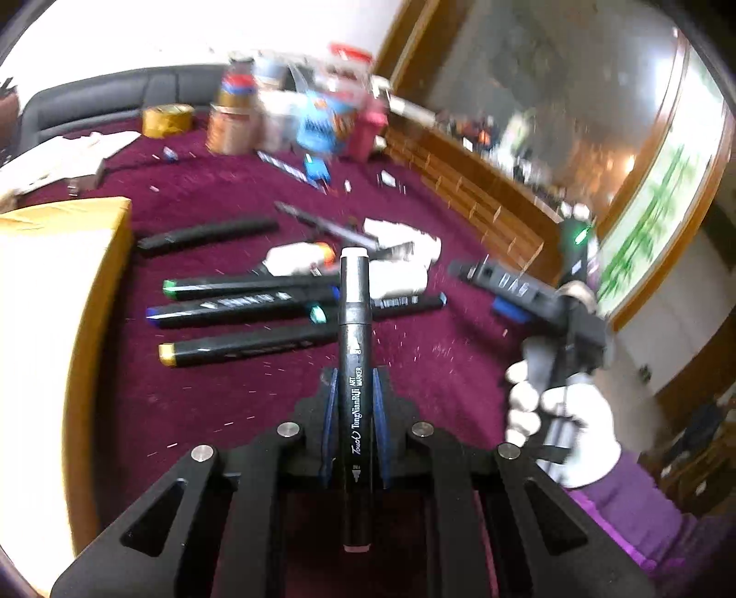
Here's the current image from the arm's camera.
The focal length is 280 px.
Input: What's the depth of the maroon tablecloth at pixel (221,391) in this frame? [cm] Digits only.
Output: 15.6
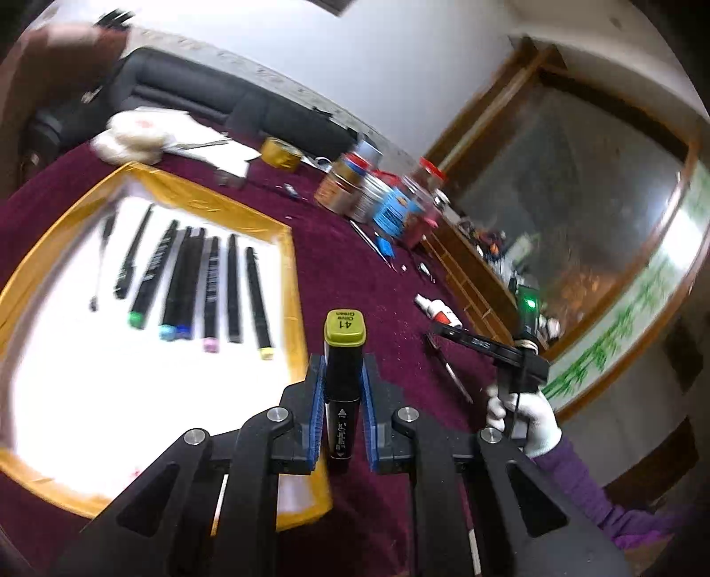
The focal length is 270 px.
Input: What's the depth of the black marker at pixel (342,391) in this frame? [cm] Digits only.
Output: 10.6
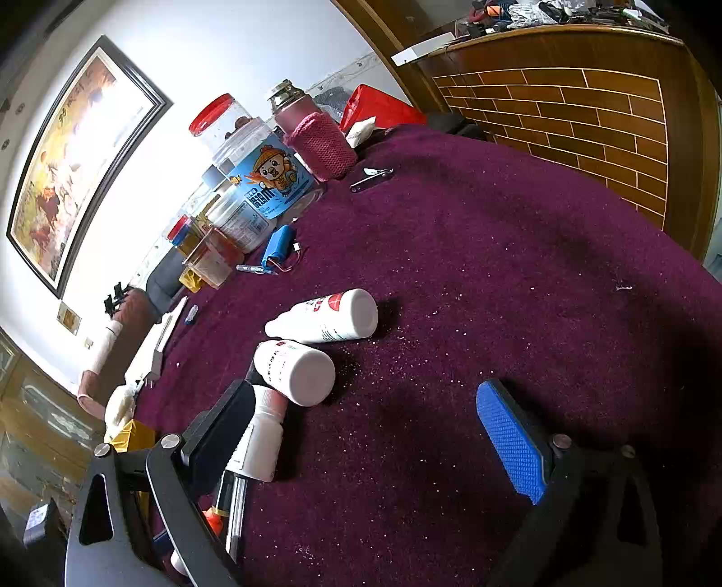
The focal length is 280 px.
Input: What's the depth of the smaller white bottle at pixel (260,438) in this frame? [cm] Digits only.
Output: 13.6
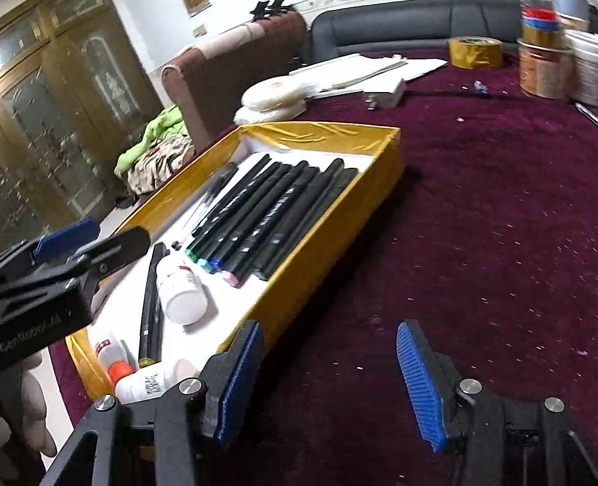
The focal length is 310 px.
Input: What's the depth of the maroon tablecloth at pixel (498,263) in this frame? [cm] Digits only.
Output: 16.9
